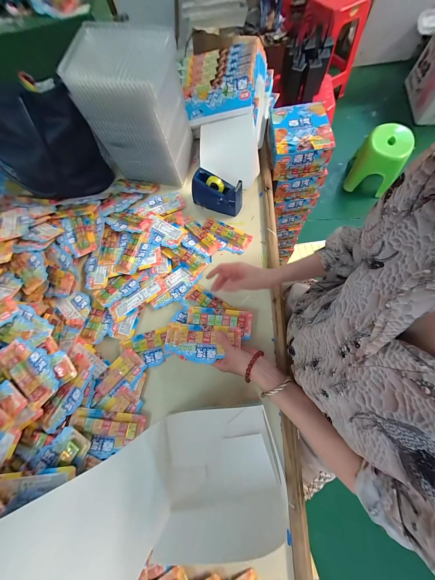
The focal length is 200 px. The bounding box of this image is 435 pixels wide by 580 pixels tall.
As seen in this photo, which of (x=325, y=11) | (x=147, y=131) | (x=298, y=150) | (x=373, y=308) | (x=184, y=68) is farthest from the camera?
(x=325, y=11)

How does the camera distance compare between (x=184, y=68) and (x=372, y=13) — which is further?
(x=372, y=13)

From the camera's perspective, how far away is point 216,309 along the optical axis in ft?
1.480

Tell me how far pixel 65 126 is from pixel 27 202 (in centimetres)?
27.2

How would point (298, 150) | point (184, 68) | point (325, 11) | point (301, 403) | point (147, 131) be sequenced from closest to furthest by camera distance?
point (301, 403), point (147, 131), point (298, 150), point (184, 68), point (325, 11)

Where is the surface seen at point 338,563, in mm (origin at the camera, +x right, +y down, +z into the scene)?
(496, 1126, 803)

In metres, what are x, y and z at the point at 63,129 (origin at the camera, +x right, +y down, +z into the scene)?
(-0.373, -0.388, 0.474)

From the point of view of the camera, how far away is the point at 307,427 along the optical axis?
0.308 m

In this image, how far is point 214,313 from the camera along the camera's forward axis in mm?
448

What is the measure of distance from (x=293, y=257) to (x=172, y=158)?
93.3 centimetres

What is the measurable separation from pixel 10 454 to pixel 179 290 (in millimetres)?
436

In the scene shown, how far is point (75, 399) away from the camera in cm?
39.2

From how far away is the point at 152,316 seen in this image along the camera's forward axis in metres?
0.488

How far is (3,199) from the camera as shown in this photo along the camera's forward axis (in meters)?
0.618

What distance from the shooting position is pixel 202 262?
511 mm

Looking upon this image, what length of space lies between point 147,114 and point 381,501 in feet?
2.411

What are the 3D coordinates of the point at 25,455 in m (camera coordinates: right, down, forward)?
(-0.371, 0.321, 0.378)

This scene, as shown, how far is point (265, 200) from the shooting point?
55.6 centimetres

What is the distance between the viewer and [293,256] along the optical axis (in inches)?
47.65

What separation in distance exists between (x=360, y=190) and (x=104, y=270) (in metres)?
1.540

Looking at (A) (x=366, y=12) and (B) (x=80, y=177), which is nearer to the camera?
(B) (x=80, y=177)

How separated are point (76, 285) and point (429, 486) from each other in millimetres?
668

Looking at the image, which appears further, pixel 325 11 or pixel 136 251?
pixel 325 11
